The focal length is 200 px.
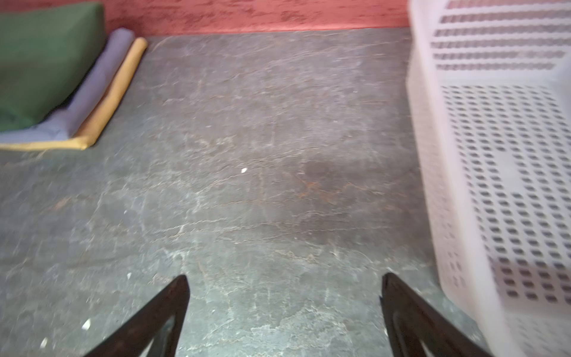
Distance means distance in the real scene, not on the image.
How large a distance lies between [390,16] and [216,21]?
0.341 m

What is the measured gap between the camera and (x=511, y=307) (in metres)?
0.185

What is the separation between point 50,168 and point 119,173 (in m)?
0.126

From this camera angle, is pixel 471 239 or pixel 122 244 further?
pixel 122 244

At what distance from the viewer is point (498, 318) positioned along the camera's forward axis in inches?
4.32

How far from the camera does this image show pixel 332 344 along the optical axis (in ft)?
0.650

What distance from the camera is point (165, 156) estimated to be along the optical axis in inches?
12.04

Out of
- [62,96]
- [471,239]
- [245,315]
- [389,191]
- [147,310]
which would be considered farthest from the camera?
[62,96]

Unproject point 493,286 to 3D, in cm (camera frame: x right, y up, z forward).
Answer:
(12.2, -6.1, 11.6)

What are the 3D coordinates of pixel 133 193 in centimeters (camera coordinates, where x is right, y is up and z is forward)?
(-21.2, -2.7, 28.7)

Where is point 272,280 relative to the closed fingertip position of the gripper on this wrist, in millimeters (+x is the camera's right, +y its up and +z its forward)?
(-10, -62, 131)

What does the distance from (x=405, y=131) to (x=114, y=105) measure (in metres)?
0.468

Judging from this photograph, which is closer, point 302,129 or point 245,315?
point 245,315

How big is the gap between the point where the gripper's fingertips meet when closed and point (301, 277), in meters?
0.144

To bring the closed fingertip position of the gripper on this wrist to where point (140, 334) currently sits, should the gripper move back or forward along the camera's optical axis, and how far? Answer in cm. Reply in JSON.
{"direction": "back", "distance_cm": 3.0}

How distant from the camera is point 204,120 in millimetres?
326

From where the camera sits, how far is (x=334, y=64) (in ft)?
1.124

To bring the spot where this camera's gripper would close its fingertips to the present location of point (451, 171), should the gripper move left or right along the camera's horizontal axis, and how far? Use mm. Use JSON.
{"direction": "right", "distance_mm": 122}

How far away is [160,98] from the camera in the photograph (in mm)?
356

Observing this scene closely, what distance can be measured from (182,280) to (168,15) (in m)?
0.520

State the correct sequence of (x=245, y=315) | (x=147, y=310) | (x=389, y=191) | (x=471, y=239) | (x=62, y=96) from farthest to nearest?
(x=62, y=96) > (x=389, y=191) > (x=245, y=315) > (x=471, y=239) > (x=147, y=310)

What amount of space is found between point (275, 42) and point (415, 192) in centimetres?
33.7

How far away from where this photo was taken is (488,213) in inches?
8.84

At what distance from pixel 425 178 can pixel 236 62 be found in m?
0.347

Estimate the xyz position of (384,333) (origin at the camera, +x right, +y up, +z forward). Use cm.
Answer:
(10.1, -14.7, 19.7)

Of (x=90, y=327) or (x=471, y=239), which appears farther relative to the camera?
(x=90, y=327)

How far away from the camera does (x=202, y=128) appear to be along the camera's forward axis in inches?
12.58
